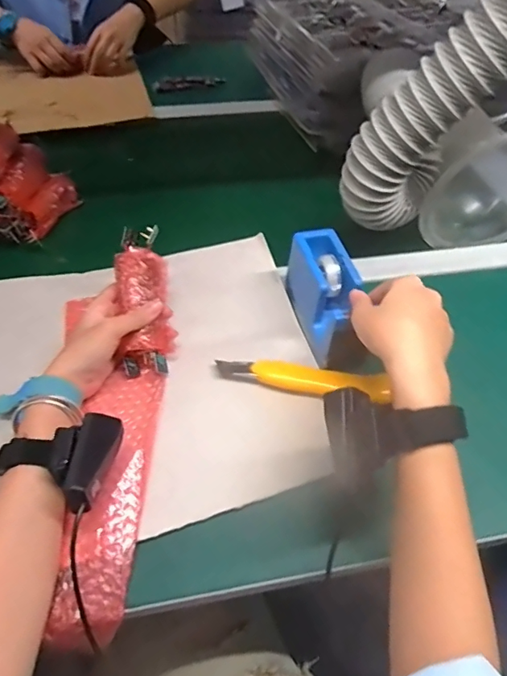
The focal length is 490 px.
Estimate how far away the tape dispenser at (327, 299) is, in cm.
50.6
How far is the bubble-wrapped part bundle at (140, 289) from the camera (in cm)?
47.6
